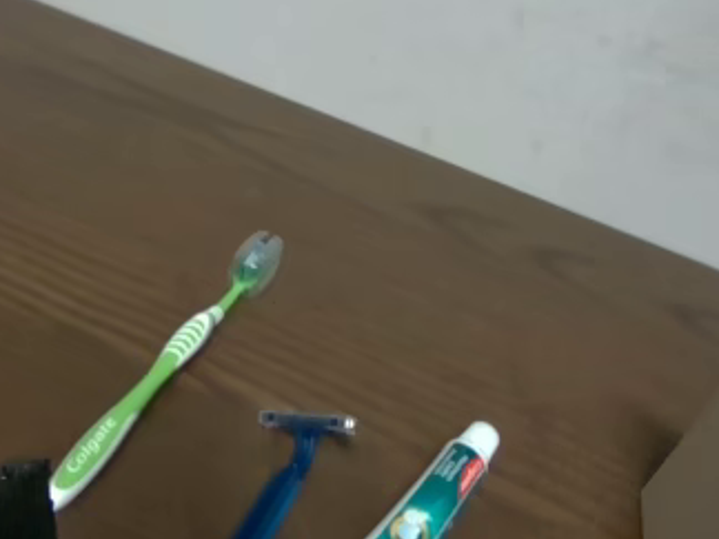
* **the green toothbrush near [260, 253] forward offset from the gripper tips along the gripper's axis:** 28.4 cm.
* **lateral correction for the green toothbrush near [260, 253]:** Left.
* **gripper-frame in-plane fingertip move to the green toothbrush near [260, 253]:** 6.9 cm left, 10.8 cm down.
